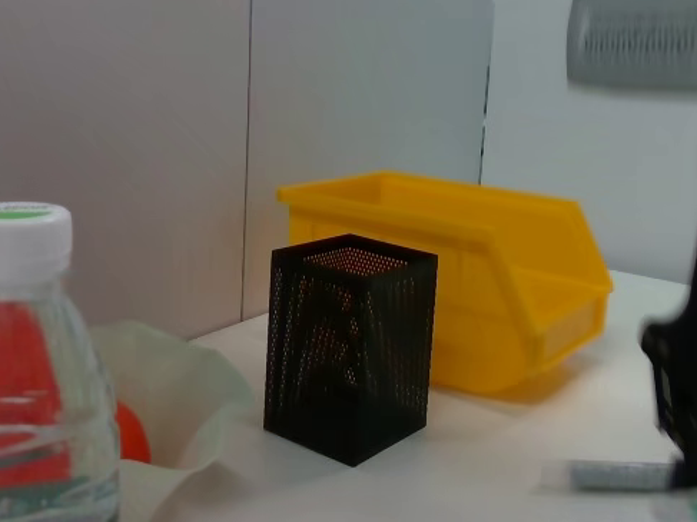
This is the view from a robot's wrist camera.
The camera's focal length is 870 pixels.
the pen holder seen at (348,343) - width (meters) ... 0.097
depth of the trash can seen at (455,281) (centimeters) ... 57.6
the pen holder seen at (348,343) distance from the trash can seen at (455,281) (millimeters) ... 120
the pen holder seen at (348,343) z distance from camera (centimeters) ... 47.7
